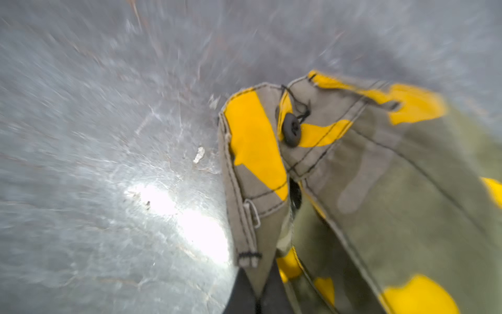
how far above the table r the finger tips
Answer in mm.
The fingertips are 89 millimeters off the table.
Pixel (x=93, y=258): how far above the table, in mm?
Pixel (x=93, y=258) is 0 millimeters above the table.
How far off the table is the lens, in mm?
The camera is 170 millimeters above the table.
